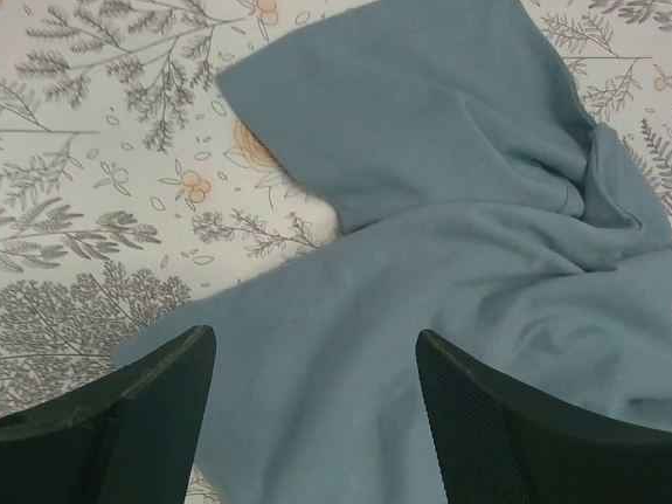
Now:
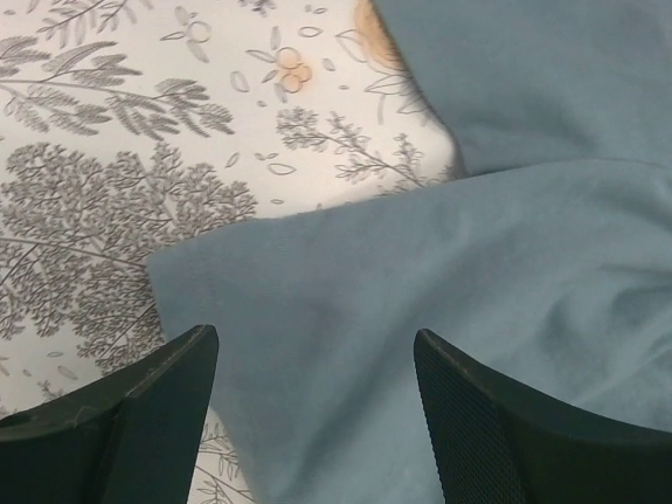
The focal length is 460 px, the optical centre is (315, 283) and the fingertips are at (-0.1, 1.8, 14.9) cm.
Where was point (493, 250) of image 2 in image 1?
[372, 289]
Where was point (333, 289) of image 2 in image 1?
[258, 345]
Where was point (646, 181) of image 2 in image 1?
[465, 215]
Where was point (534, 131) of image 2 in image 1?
[383, 192]
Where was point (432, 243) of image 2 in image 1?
[326, 293]
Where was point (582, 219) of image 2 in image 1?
[430, 251]
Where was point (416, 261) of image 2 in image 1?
[317, 309]
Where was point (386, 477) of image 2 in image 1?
[335, 485]
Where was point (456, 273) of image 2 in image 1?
[350, 311]
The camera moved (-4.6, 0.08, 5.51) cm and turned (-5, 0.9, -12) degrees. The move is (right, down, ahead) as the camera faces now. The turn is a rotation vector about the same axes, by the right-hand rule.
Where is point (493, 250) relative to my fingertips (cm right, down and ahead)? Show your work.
In image 1: (372, 289)
Lens distortion: small
Without the rotation = (372, 289) rotated by (5, -0.9, 12) degrees = (367, 260)
Disparity in x = 367 - 493 = -126 px
Pixels from centre = 367 - 315 = 52 px
Depth = (focal length * move right - pixels from centre * move ahead) / disparity = (460 * (-4.6) - 52 * 5.51) / (-126) = (-2116 - 286.52) / (-126) = -2402.52 / (-126) = 19.1 cm
Right of the camera = (x - centre x) * depth / focal length = (493 - 315) * 19.1 / 460 = 7.4 cm
Down from the camera = (y - centre y) * depth / focal length = (250 - 283) * 19.1 / 460 = -1.4 cm
From the fingertips = (right, down, depth) - fingertips = (7.4, -1.4, 19.1) - (-0.1, 1.8, 14.9) = (7.5, -3.2, 4.2) cm
Is that point where the fingertips would close? no
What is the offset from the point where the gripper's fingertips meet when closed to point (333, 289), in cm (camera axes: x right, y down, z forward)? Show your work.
In image 1: (258, 345)
Lens distortion: small
Without the rotation = (258, 345) rotated by (5, -0.9, 12) degrees = (244, 291)
Disparity in x = 244 - 333 = -89 px
Pixels from centre = 244 - 315 = -71 px
Depth = (focal length * move right - pixels from centre * move ahead) / disparity = (460 * (-4.6) - (-71) * 5.51) / (-89) = (-2116 - (-391.21)) / (-89) = -1724.79 / (-89) = 19.4 cm
Right of the camera = (x - centre x) * depth / focal length = (333 - 315) * 19.4 / 460 = 0.8 cm
Down from the camera = (y - centre y) * depth / focal length = (289 - 283) * 19.4 / 460 = 0.3 cm
From the fingertips = (right, down, depth) - fingertips = (0.8, 0.3, 19.4) - (-0.1, 1.8, 14.9) = (0.9, -1.5, 4.5) cm
Is that point where the fingertips would close? no
